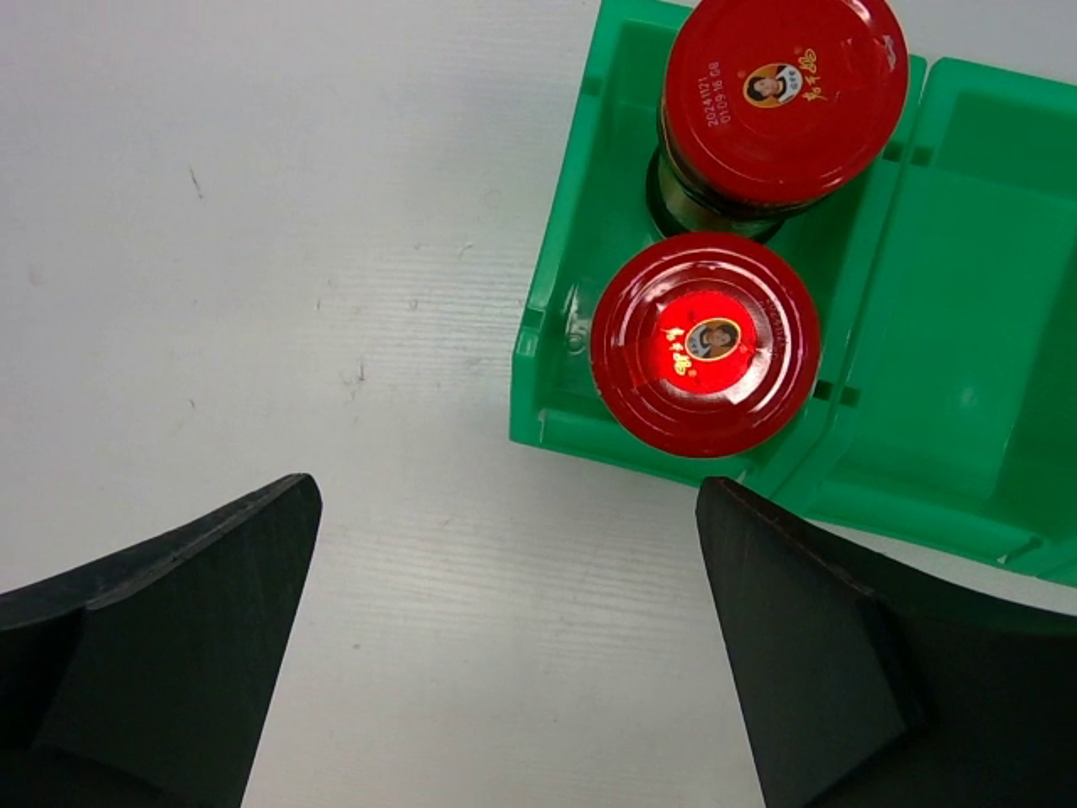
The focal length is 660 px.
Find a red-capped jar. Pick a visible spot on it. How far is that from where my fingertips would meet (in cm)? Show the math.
Where the fingertips would meet: pixel (506, 489), depth ≈ 14.9 cm
Red-capped jar: pixel (783, 93), depth ≈ 18.1 cm
Ahead = object depth - fingertip depth = 18.1 - 14.9 = 3.2 cm
Right of the fingertips ≈ 7.5 cm
Down from the fingertips ≈ -10.6 cm
Distance = √(ahead² + right² + down²) = √(3.2² + 7.5² + (-10.6)²) = 13.4 cm
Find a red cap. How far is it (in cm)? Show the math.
Position in the image: (704, 329)
Opposite edges: (591, 345), (820, 345)
Size in the image = 820 - 591 = 229 px
True size ≈ 6.5 cm
Depth = focal length × true size / size in the image = 660 × 6.5 / 229 = 18.7 cm
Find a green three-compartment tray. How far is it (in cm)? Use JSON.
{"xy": [933, 438], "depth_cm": 31.1}
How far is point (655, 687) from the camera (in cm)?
33.8
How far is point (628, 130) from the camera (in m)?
0.31
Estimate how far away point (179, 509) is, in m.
0.36
